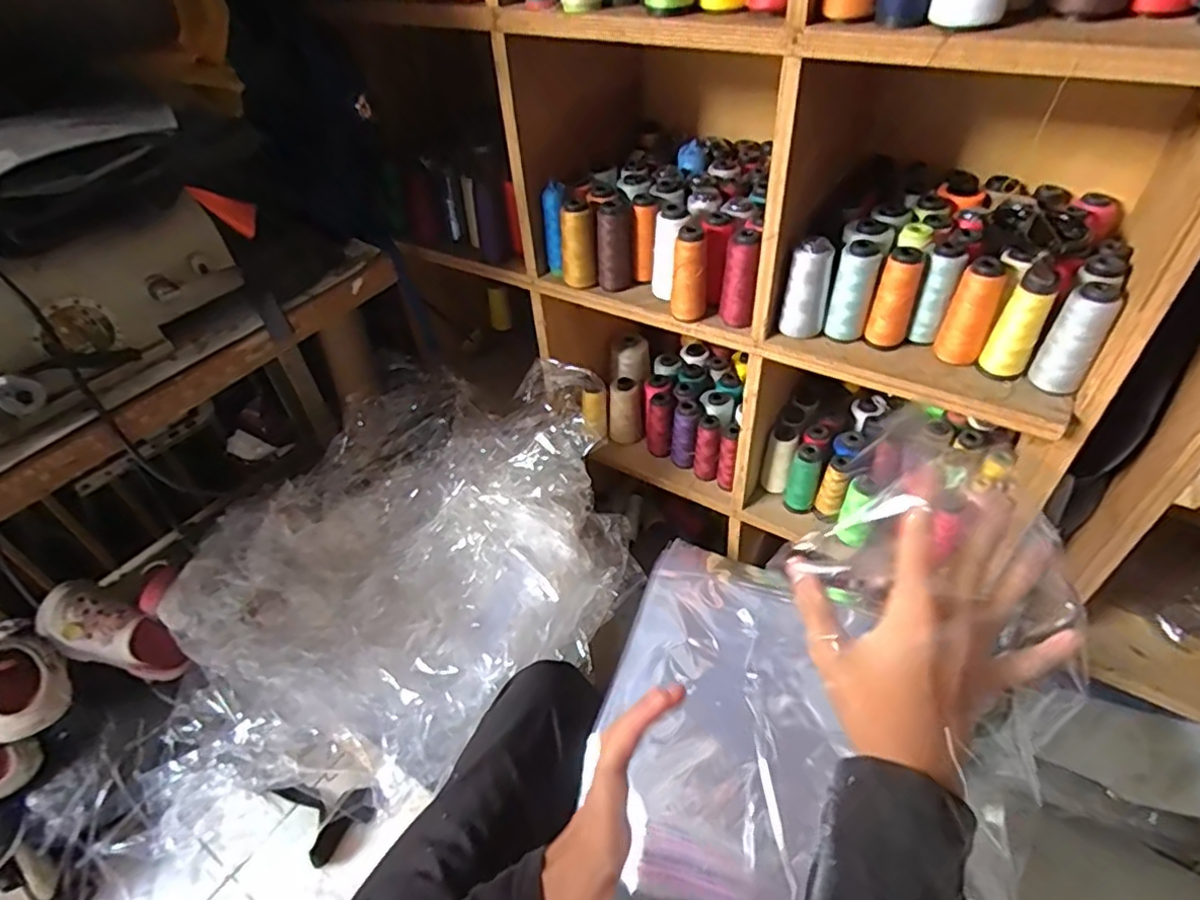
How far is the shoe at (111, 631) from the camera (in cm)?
96.1
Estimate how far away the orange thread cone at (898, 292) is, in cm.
70.7
